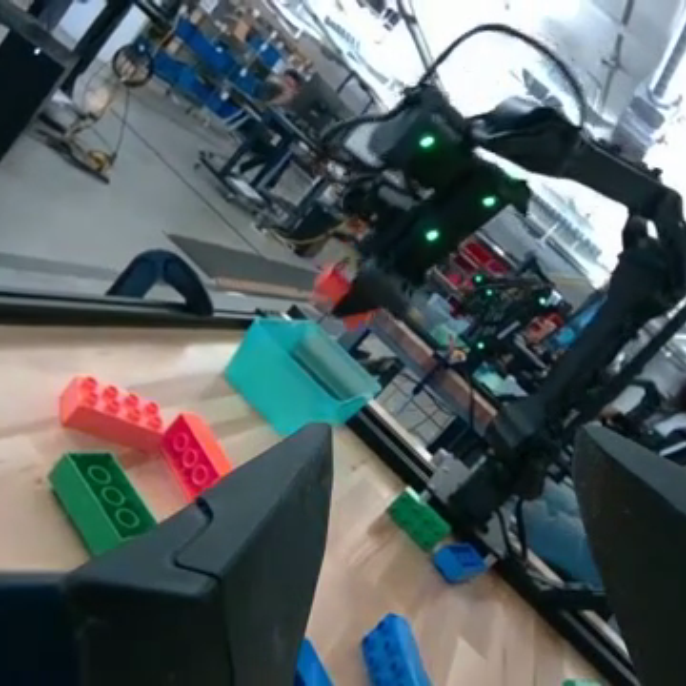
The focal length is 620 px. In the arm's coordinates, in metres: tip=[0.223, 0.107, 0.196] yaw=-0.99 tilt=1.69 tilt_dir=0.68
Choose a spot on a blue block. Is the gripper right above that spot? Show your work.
Blue block: pixel (389, 645)
Spot straight below the gripper: below the image
Offset right in the image: about 0.138 m
Offset up in the image: about 0.268 m
Image right, in the arm's axes = (cos(yaw), sin(yaw)) = (cos(-0.99), sin(-0.99)) = (0.549, -0.836)
Image up, in the arm's axes = (-sin(yaw), cos(yaw)) = (0.836, 0.549)
Move = offset right * image right + offset up * image up = 0.138 * (0.549, -0.836) + 0.268 * (0.836, 0.549) = (0.300, 0.032) m
New position = tip + move = (0.223, 0.107) + (0.300, 0.032) = (0.523, 0.139) m
Distance to move = sqrt(0.300^2 + 0.032^2) = 0.302 m
Lined up (within 0.02 m)? 0.302 >= 0.02, so no
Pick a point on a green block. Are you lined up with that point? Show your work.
Green block: pixel (96, 494)
Spot straight below the gripper: below the image
Offset right in the image: about -0.071 m
Offset up in the image: about 0.218 m
Image right, in the arm's axes = (cos(yaw), sin(yaw)) = (cos(-0.99), sin(-0.99)) = (0.549, -0.836)
Image up, in the arm's axes = (-sin(yaw), cos(yaw)) = (0.836, 0.549)
Move = offset right * image right + offset up * image up = -0.071 * (0.549, -0.836) + 0.218 * (0.836, 0.549) = (0.143, 0.179) m
New position = tip + move = (0.223, 0.107) + (0.143, 0.179) = (0.366, 0.286) m
Distance to move = sqrt(0.143^2 + 0.179^2) = 0.229 m
Lined up (within 0.02 m)? 0.229 >= 0.02, so no
